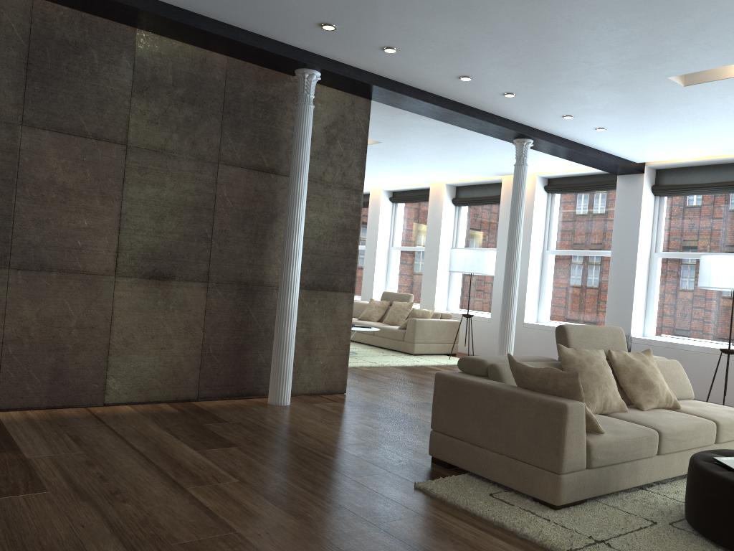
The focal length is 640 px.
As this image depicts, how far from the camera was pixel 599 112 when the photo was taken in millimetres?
6323

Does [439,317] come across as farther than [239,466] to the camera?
Yes

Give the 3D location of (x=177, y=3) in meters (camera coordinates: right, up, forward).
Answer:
(-1.36, 1.95, 4.57)

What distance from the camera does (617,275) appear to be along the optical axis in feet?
28.9

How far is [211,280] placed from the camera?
5.35 metres

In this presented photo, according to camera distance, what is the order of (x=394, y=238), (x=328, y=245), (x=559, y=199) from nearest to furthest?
(x=328, y=245)
(x=559, y=199)
(x=394, y=238)

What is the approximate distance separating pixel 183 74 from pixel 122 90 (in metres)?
0.52

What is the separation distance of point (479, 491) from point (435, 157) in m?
6.45

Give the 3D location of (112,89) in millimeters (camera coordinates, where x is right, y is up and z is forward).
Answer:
(-1914, 1401, 4789)

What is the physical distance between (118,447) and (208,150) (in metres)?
2.52

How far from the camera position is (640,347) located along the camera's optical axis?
8.48 metres

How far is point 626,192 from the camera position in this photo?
881 centimetres

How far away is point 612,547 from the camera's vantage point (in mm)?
2919

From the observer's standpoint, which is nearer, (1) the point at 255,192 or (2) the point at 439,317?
(1) the point at 255,192

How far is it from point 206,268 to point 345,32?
7.20 feet

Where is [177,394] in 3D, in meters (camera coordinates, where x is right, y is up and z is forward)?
(-1.55, -0.97, 5.21)

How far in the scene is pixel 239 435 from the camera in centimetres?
438

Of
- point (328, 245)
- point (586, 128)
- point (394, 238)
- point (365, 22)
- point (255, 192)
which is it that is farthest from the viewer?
point (394, 238)

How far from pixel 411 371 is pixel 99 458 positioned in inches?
198

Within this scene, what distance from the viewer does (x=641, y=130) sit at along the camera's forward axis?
6852mm

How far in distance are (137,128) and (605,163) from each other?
5.89m

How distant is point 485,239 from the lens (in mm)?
11271

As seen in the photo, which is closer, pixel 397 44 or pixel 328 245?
pixel 397 44
